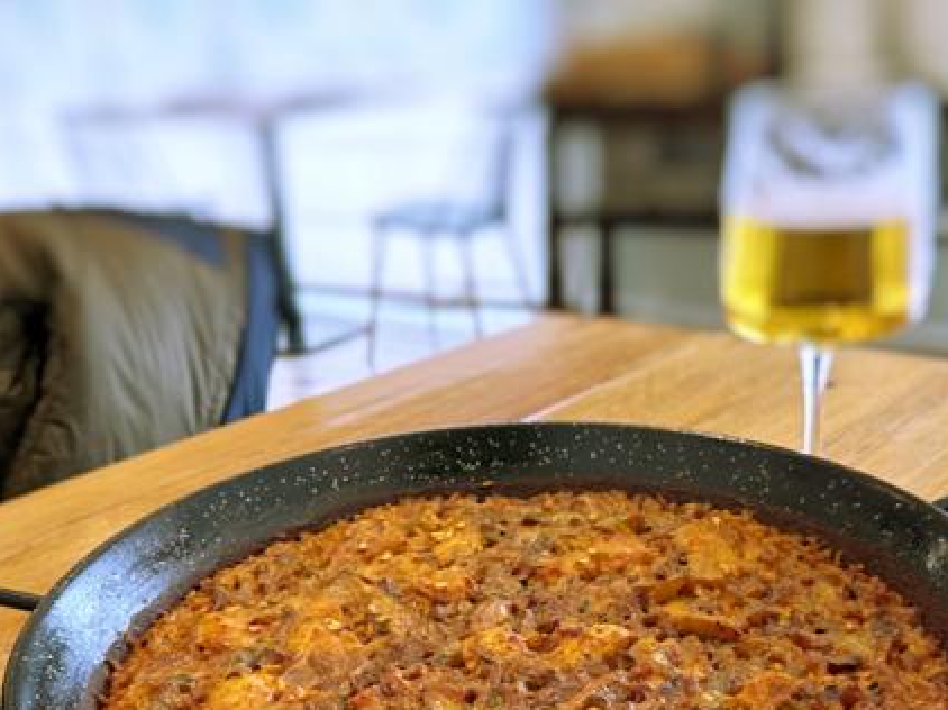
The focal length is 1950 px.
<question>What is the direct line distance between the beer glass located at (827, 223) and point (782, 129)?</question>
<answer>44 mm</answer>
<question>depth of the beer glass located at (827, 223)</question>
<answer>818 mm</answer>
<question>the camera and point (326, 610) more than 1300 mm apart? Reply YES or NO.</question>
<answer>NO</answer>
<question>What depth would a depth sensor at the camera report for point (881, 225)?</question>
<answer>818 mm</answer>
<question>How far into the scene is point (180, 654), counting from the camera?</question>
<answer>755 mm</answer>
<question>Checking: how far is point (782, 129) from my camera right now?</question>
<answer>820 mm</answer>
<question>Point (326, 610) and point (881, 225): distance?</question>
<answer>283 mm</answer>
